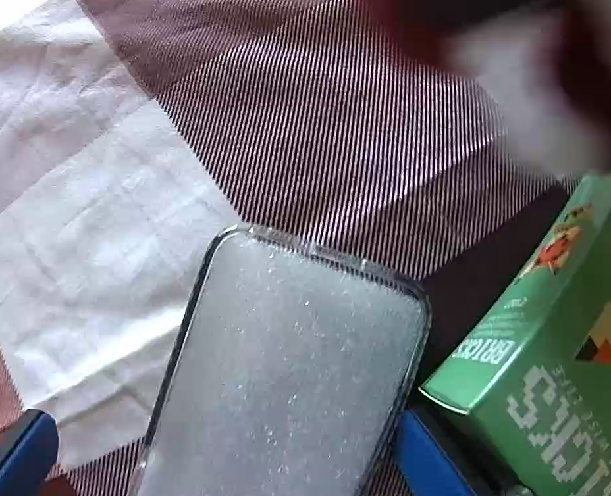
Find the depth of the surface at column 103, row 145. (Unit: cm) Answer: 13.1 cm
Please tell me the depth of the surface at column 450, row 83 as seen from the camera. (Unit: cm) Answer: 13.3 cm
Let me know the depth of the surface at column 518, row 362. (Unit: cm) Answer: 7.6 cm
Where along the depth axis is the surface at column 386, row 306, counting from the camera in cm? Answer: 11.2 cm
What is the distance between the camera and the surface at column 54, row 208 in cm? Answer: 12.7 cm
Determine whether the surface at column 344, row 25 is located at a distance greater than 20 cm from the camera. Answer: no
